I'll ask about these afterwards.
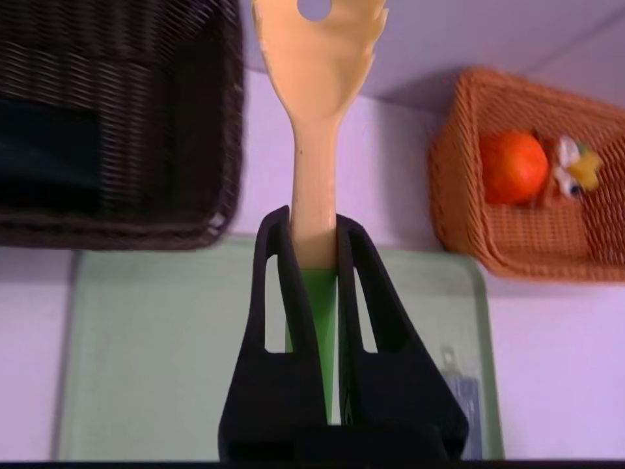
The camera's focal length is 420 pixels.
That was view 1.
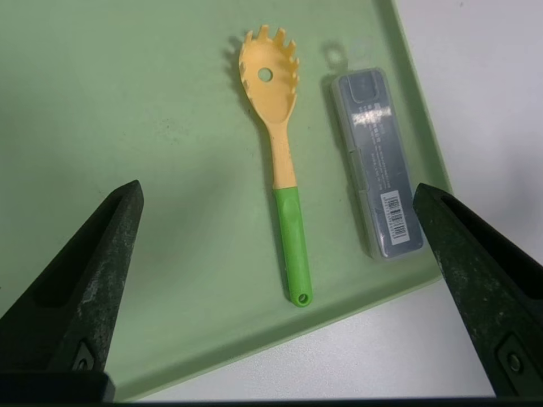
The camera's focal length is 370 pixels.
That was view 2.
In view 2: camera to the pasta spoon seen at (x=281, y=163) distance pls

Its depth is about 229 millimetres.

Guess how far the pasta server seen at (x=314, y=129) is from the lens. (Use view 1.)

It's roughly 123 millimetres from the lens.

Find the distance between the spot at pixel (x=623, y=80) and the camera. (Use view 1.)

I'd say 445 millimetres.

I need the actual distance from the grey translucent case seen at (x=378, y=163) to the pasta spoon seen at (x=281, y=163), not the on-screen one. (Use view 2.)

64 millimetres

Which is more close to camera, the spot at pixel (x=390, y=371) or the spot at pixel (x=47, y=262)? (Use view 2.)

The spot at pixel (x=47, y=262).

